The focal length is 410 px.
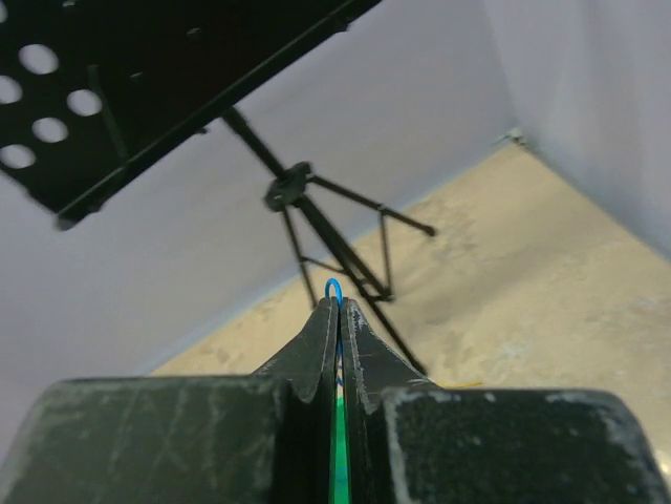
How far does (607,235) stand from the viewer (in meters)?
0.571

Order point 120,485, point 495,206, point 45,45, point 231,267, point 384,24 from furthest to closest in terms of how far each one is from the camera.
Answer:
1. point 231,267
2. point 495,206
3. point 384,24
4. point 45,45
5. point 120,485

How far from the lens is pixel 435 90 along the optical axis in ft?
2.340

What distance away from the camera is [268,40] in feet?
1.157

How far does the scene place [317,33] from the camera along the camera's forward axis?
0.347 meters

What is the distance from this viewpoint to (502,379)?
1.743 ft

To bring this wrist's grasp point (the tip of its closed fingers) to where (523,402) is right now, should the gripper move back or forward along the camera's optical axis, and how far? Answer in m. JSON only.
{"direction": "back", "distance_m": 0.117}

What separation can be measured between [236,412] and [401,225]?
0.774 meters

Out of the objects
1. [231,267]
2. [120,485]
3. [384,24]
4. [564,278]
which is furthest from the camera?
[231,267]

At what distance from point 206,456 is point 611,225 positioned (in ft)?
2.209

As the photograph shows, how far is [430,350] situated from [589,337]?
0.208 meters

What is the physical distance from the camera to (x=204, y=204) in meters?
0.756

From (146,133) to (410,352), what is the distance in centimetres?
41.9

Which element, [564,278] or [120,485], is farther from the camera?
[564,278]

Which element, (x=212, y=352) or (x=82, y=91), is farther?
(x=212, y=352)

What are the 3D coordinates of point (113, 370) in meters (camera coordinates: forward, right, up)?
(0.955, -0.538, -0.261)

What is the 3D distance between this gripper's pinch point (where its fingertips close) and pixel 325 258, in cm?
72.0

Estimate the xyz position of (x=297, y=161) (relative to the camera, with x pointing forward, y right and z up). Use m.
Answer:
(0.738, -0.083, 0.174)

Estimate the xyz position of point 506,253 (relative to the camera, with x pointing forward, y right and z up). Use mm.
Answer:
(637, 252, 7)

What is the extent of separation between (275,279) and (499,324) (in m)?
0.477

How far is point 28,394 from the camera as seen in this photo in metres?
0.925

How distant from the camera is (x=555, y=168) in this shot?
73.0cm

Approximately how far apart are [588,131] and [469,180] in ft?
0.759

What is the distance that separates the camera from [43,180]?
1.291 feet

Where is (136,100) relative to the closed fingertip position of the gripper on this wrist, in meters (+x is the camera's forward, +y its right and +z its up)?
(0.215, -0.183, 0.159)

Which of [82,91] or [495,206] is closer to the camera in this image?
[82,91]

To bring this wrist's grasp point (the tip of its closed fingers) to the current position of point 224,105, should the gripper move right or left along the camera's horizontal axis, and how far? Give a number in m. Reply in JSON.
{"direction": "left", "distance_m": 0.106}
